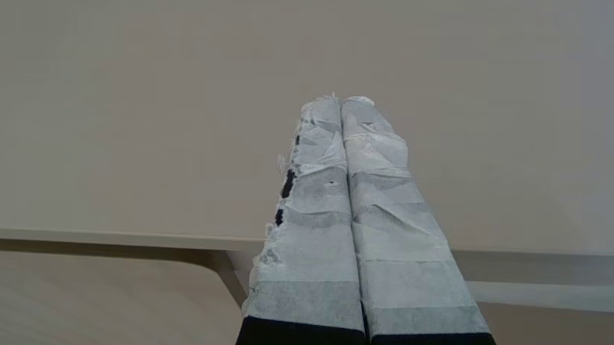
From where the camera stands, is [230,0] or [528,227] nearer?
[528,227]

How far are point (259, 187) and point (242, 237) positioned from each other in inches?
1.10

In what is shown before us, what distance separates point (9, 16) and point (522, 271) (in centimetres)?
34.3

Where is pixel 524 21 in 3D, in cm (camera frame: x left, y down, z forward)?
(-13.8, -9.6, 29.8)

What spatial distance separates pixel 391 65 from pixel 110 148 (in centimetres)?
16.7

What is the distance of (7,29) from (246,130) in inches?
7.07

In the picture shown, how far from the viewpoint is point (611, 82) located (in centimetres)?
27.4

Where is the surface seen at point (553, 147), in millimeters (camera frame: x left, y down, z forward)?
(-131, -14, 255)

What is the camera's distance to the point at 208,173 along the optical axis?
0.25 m

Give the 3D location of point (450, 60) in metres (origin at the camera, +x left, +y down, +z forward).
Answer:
(-0.086, -0.067, 0.284)

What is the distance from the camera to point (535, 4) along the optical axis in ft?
1.00

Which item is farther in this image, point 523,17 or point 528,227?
point 523,17

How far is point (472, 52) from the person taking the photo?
28.7 centimetres

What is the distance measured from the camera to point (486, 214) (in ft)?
0.78

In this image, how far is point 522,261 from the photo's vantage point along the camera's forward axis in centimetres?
23.0

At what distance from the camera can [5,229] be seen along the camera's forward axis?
233mm

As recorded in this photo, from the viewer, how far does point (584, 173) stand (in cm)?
24.7

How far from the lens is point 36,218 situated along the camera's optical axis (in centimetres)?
23.8

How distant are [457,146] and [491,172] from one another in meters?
0.02

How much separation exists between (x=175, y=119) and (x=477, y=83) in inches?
6.84
